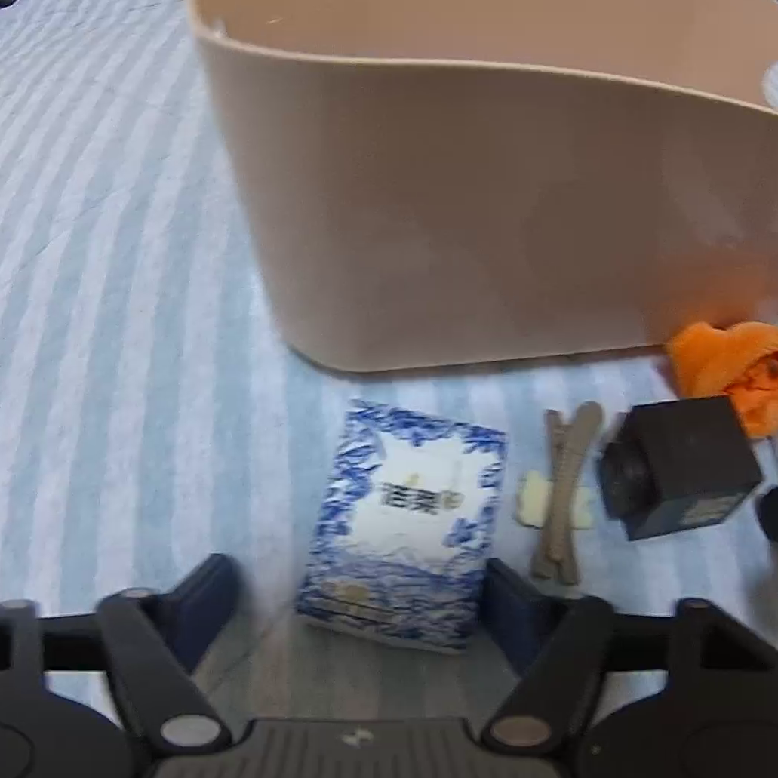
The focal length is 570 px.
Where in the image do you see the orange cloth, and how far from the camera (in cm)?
column 748, row 365, 16 cm

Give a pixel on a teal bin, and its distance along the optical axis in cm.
No teal bin in this image.

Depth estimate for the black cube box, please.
About 14 cm.

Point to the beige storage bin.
column 507, row 212

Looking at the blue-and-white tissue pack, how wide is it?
About 5 cm.

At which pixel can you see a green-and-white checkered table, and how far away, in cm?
Can't see any green-and-white checkered table.

